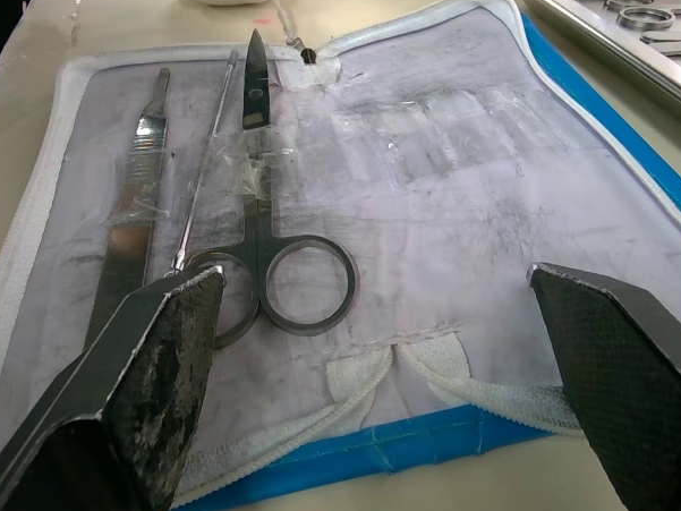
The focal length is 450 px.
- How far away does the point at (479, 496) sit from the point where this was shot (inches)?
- About 3.1 in.
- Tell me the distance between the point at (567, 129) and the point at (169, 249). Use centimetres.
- About 12.6 cm.
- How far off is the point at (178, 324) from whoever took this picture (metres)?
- About 0.074 m.
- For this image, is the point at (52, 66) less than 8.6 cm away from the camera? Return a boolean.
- False
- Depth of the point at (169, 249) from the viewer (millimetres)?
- About 115 mm.
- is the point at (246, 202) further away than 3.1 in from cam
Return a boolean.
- True
